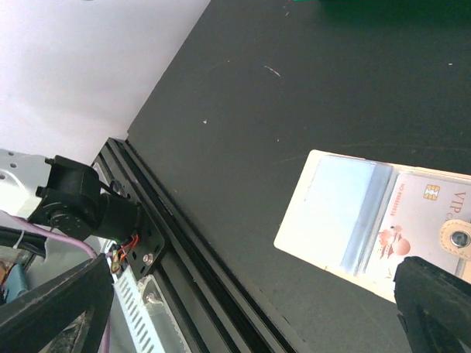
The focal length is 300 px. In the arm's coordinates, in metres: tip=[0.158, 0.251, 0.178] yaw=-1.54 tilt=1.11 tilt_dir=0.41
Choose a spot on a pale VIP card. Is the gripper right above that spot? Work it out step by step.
Pale VIP card: at (422, 202)
Where the gripper would land: (400, 313)
Offset right in the picture ≈ 0.034 m
Offset up in the picture ≈ 0.073 m
Picture right, in the arm's axes = (cos(yaw), sin(yaw)) = (cos(-1.54), sin(-1.54)) = (0.031, -1.000)
Picture up, in the arm's axes = (-sin(yaw), cos(yaw)) = (1.000, 0.031)
Move = offset right × picture right + offset up × picture up = 0.034 × (0.031, -1.000) + 0.073 × (1.000, 0.031) = (0.074, -0.032) m
Target = tip + move = (0.158, 0.251) + (0.074, -0.032) = (0.232, 0.219) m
Length of the move = √(0.074² + (-0.032)²) = 0.081 m
Lined up (within 0.02 m)? 0.081 ≥ 0.02, so no
